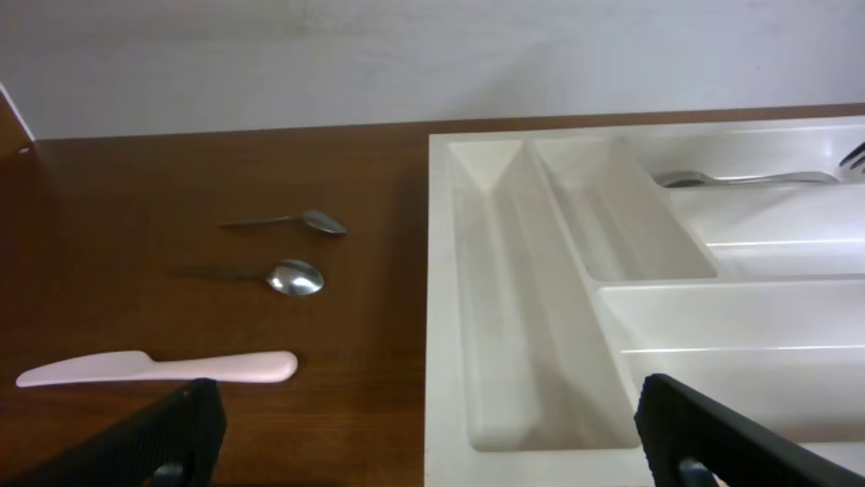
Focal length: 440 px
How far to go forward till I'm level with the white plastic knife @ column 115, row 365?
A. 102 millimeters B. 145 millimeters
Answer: B. 145 millimeters
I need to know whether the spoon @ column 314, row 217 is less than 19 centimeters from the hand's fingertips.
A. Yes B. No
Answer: B. No
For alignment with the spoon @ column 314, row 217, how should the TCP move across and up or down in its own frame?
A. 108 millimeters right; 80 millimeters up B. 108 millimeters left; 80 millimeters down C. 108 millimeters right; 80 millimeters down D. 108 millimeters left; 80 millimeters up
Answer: B. 108 millimeters left; 80 millimeters down
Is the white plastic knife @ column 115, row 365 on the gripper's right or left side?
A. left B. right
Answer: A. left
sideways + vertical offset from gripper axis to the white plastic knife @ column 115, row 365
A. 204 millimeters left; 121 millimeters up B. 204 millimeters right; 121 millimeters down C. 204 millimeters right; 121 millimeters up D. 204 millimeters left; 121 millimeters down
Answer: D. 204 millimeters left; 121 millimeters down
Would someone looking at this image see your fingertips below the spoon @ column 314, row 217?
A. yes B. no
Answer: A. yes
